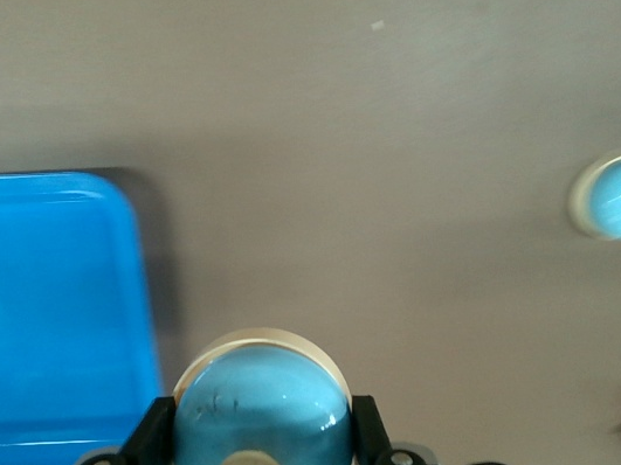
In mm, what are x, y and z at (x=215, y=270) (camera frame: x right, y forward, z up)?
(-74, 349, -30)

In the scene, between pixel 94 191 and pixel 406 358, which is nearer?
pixel 94 191

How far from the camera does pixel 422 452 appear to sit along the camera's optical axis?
0.402 metres

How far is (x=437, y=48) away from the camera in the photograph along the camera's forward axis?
1.035ft

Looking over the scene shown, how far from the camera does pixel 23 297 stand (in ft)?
1.126

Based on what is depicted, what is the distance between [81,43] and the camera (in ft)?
0.993

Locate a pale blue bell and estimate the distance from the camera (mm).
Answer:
(262, 427), 124 mm

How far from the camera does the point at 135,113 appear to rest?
1.037 feet

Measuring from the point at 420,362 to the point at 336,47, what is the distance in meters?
0.256

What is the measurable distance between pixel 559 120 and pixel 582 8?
72 mm

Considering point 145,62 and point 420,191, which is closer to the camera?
point 145,62

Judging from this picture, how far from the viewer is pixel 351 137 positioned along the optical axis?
32.8cm

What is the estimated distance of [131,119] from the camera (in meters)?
0.317

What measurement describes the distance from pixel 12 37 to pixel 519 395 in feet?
1.574

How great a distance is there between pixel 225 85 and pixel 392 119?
0.392 ft

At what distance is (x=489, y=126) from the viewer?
1.087 ft

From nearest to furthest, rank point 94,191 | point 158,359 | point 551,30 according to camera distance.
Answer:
point 94,191 < point 551,30 < point 158,359

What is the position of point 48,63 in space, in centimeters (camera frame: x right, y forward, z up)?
(-17.9, 30.4, 11.5)
